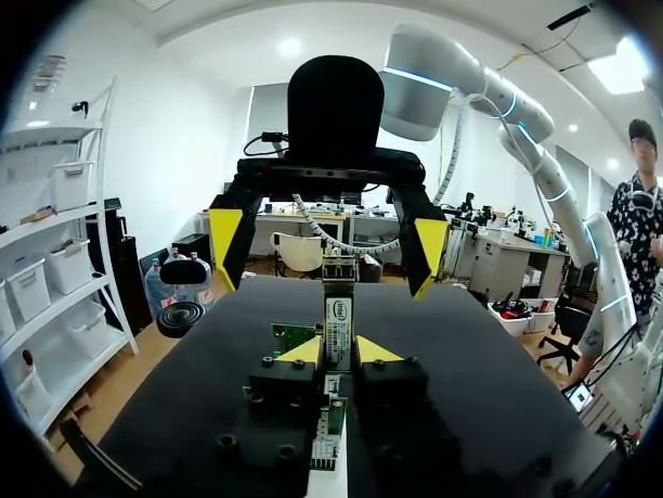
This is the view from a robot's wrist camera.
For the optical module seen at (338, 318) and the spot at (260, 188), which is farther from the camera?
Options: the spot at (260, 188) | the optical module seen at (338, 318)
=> the spot at (260, 188)
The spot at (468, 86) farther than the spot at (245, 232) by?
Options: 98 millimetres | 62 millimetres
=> 98 millimetres
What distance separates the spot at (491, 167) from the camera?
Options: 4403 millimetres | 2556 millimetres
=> 2556 millimetres
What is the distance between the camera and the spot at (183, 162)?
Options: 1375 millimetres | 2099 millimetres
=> 2099 millimetres
